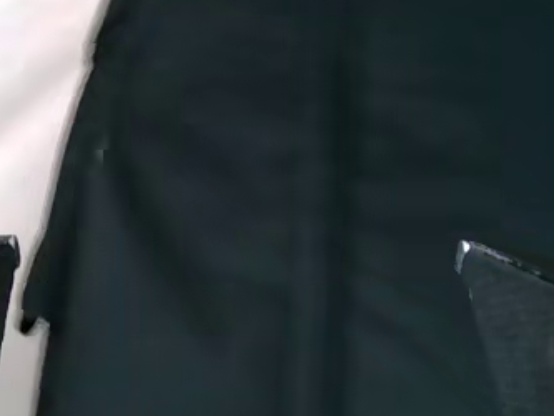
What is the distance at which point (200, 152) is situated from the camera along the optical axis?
0.235m

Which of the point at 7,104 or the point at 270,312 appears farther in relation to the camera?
the point at 7,104

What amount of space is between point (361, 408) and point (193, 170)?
0.324ft

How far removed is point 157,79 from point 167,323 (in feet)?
0.341

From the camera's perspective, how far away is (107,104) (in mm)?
265

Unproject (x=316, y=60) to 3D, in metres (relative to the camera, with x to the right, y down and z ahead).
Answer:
(0.014, -0.054, 0.242)

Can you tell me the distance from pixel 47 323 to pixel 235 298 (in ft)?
0.232

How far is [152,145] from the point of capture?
0.806 feet

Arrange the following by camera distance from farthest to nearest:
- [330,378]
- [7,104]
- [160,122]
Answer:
[7,104] → [160,122] → [330,378]

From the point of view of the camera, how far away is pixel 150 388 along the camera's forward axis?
0.651 feet

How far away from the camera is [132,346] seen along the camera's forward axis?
0.682 ft

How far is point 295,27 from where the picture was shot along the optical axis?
0.837ft

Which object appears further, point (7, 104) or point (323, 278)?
point (7, 104)

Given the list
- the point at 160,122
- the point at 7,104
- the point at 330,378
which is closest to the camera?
the point at 330,378

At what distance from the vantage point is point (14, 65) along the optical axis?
34.8 centimetres

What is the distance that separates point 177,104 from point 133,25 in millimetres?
57

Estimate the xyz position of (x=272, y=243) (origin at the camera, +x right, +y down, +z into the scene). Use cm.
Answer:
(-0.2, 1.1, 20.9)

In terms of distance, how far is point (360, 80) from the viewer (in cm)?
23.4

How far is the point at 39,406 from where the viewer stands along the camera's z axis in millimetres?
207

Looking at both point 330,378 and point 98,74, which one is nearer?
point 330,378

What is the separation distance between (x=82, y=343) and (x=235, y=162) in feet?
0.264

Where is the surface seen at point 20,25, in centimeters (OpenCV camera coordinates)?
(-15.0, -10.7, 36.5)
